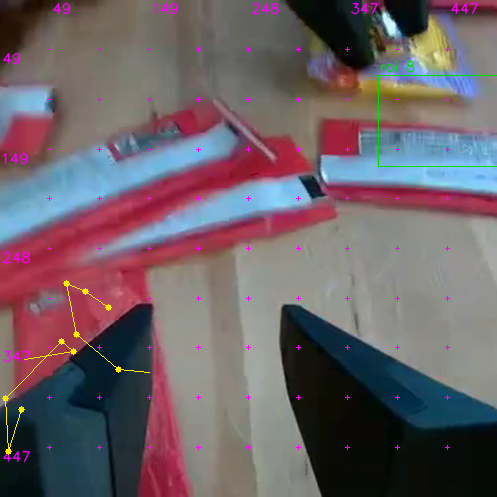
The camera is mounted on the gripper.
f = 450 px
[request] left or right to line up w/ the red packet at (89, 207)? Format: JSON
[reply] {"answer": "left"}
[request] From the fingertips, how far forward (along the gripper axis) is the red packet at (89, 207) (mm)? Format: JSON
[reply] {"answer_mm": 75}
